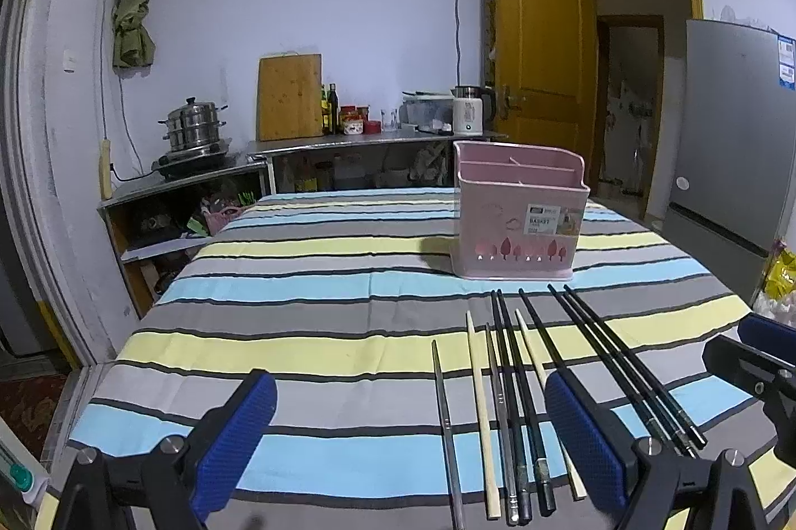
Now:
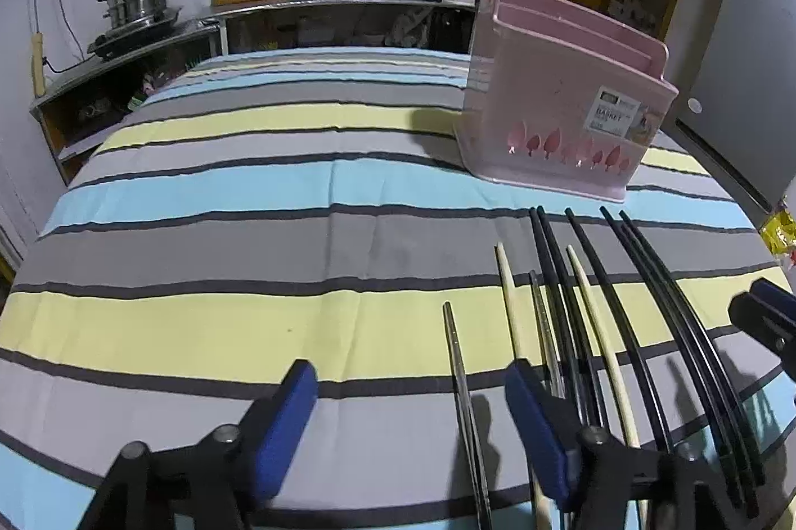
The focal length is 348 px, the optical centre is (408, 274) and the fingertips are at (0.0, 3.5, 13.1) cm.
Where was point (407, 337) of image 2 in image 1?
[412, 357]
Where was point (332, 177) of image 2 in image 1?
[370, 282]
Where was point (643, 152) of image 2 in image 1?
[575, 239]
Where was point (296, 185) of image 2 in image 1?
[349, 286]
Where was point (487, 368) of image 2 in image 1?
[454, 369]
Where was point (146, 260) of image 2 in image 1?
[256, 321]
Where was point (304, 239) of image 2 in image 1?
[355, 313]
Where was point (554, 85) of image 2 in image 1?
[497, 211]
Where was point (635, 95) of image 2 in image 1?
[556, 203]
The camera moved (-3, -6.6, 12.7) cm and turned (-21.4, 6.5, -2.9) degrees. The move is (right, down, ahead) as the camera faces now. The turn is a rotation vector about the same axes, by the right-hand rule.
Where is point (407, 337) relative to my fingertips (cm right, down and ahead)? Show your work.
Same point in image 1: (412, 357)
Lens distortion: small
Without the rotation = (412, 357) rotated by (21.4, -6.5, 2.9) degrees = (371, 224)
Parallax in y = 224 - 337 = -113 px
Pixels from centre = 224 - 274 = -50 px
Depth = (focal length * move down - pixels from centre * move ahead) / parallax = (348 * (-6.6) - (-50) * 12.7) / (-113) = (-2296.8 - (-635)) / (-113) = -1661.8 / (-113) = 14.7 cm
Right of the camera = (x - centre x) * depth / focal length = (407 - 408) * 14.7 / 348 = 0.0 cm
Down from the camera = (y - centre y) * depth / focal length = (337 - 274) * 14.7 / 348 = 2.7 cm
From the fingertips = (right, down, depth) - fingertips = (0.0, 2.7, 14.7) - (0.0, 3.5, 13.1) = (0.0, -0.8, 1.6) cm
Between the fingers? no
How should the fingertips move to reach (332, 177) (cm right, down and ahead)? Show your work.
Same point in image 1: (370, 282)
Lens distortion: too large to triangulate
Depth: about 21.0 cm
Right of the camera: about -4.8 cm
Down from the camera: about -6.1 cm
From the fingertips = (right, down, depth) - fingertips = (-4.8, -6.1, 21.0) - (0.0, 3.5, 13.1) = (-4.8, -9.6, 7.9) cm
Between the fingers? no
